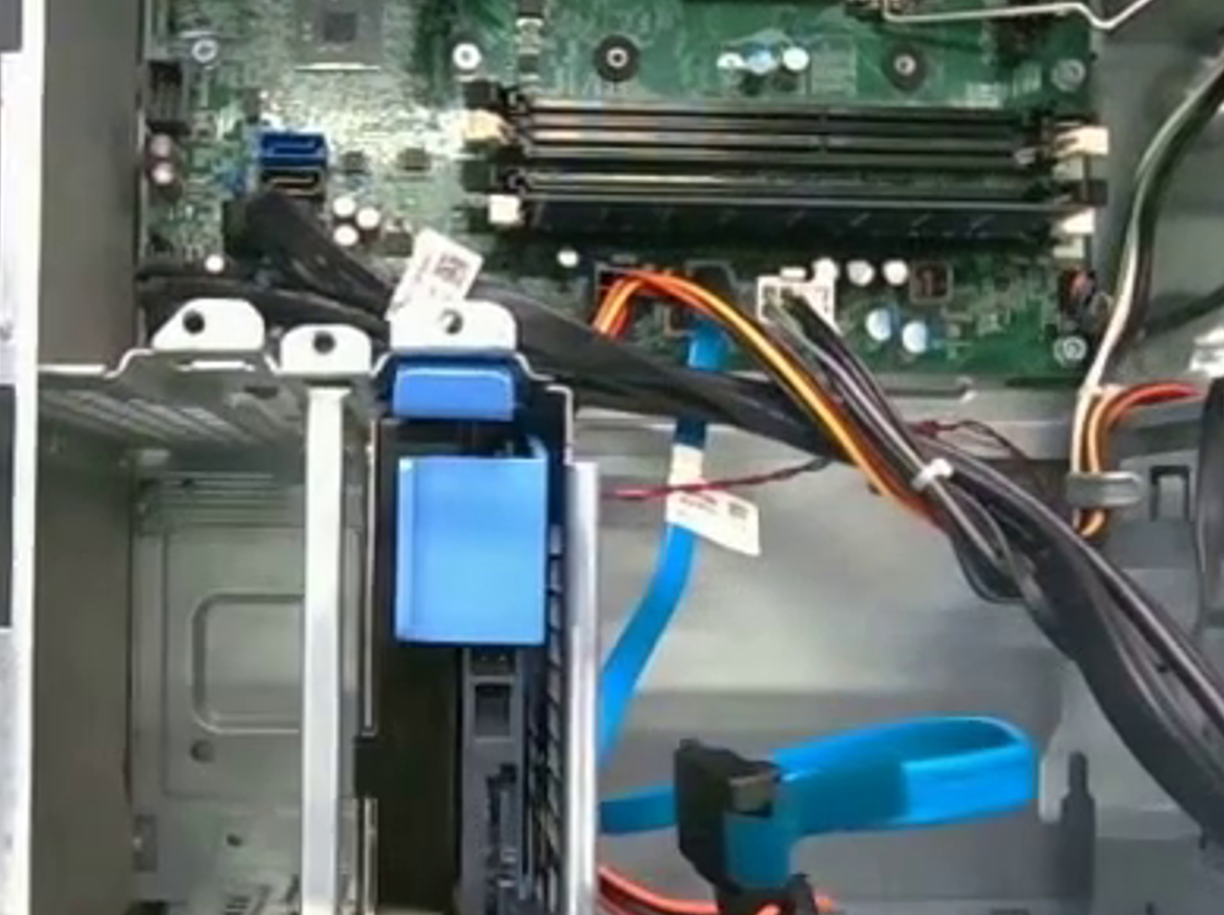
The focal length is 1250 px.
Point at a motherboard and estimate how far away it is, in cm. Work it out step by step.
Position in the image: (523, 1)
Edges: (146, 62), (1093, 62)
Size in pixels = 1093 - 146 = 947 px
True size ≈ 24.3 cm
Distance from the camera = focal length × true size / size in pixels = 1250 × 24.3 / 947 = 32.1 cm
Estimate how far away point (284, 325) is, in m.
0.264
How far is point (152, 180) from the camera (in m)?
0.309
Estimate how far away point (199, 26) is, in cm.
31.6
